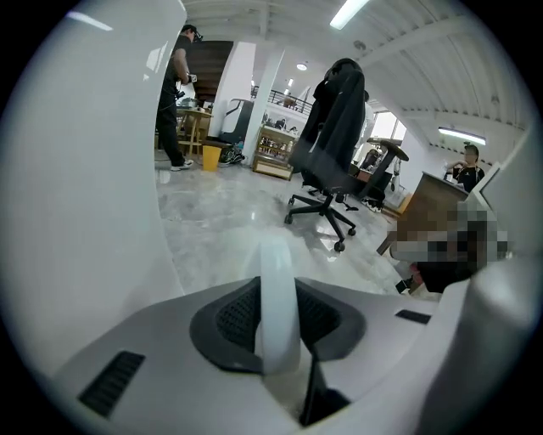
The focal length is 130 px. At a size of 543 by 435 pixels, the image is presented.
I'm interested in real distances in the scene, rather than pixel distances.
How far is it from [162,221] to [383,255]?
162.5cm

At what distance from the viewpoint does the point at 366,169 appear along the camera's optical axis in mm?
2808

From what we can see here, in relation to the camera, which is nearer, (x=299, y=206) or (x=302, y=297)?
(x=302, y=297)

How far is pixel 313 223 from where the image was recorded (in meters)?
1.008

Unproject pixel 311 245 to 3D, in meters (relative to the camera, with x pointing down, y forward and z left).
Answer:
(0.180, 0.742, -0.233)

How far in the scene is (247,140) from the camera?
7.317 ft

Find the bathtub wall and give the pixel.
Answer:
(76, 170)

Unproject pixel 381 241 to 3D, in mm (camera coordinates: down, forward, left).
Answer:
(280, 1145, -1185)

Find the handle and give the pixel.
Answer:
(278, 280)

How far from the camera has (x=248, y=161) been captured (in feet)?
7.810

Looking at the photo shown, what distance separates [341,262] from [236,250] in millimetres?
596

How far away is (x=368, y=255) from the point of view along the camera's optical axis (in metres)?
0.831

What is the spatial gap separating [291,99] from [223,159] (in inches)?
271.84

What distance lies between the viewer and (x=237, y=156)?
2.139m

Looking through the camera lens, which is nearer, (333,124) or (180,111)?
(333,124)

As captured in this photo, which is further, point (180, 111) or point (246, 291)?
point (180, 111)

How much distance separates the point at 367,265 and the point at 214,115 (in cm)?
339.1

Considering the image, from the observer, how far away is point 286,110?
5824 millimetres

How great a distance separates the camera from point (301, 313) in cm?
7.6
